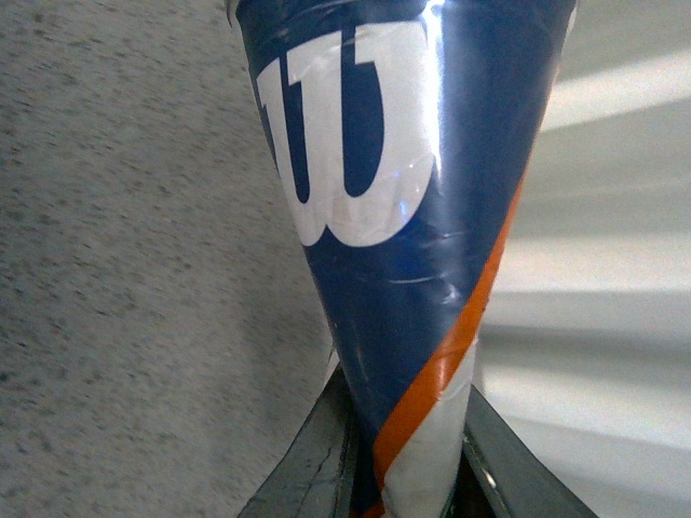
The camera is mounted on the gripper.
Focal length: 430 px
closer one (the surface at (x=119, y=196), the tennis can at (x=378, y=216)): tennis can at (x=378, y=216)
measured depth of the surface at (x=465, y=254) (cm): 6.0
the surface at (x=121, y=25) depth from viewpoint (cm): 18.0
farther one between the surface at (x=211, y=484) and the surface at (x=21, y=233): surface at (x=211, y=484)
